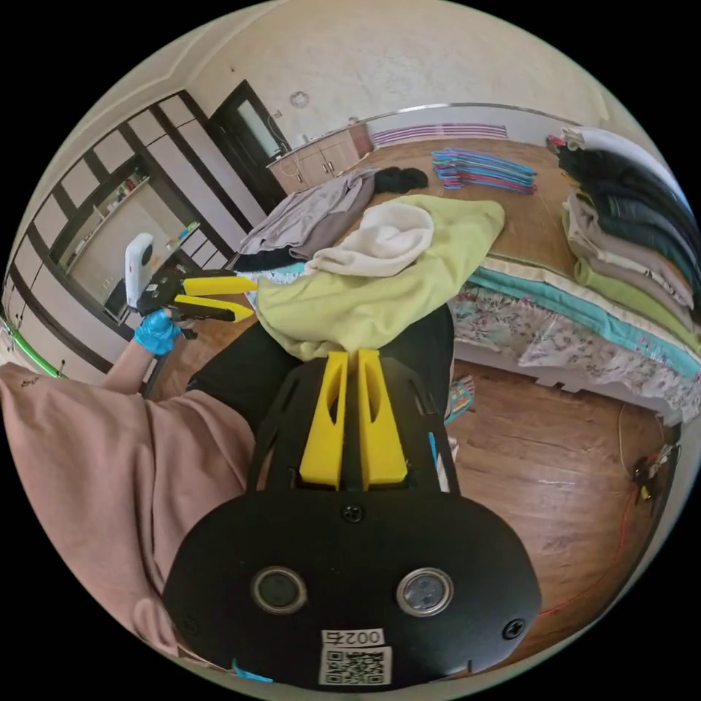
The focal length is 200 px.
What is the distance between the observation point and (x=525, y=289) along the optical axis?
0.33 meters

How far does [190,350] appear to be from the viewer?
2068 mm

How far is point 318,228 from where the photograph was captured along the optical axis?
620 millimetres

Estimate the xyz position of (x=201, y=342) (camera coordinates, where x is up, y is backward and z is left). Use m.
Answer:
(0.123, -2.012, 1.781)

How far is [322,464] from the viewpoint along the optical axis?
0.202 ft

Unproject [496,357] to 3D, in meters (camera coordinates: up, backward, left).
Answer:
(-0.015, -0.667, -0.540)

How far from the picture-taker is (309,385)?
0.298ft

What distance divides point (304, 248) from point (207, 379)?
19.43 inches

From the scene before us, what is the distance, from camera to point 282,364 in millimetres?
319

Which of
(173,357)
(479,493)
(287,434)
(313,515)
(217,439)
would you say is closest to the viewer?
(313,515)

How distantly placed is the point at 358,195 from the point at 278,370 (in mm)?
765

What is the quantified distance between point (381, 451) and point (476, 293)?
1.594ft

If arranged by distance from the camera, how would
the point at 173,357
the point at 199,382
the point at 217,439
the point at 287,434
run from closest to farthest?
the point at 287,434 → the point at 217,439 → the point at 199,382 → the point at 173,357

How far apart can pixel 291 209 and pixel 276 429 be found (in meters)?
1.15

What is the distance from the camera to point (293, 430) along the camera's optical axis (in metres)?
0.07

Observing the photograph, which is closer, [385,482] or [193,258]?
[385,482]

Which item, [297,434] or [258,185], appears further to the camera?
[258,185]

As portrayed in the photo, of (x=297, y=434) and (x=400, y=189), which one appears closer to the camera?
(x=297, y=434)

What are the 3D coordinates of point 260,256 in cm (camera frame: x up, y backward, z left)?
(41.1, -76.4, 39.9)

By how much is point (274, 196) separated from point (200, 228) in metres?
1.42

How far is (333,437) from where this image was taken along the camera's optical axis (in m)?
0.07

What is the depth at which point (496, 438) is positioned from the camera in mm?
682

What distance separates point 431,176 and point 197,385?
1.15 meters
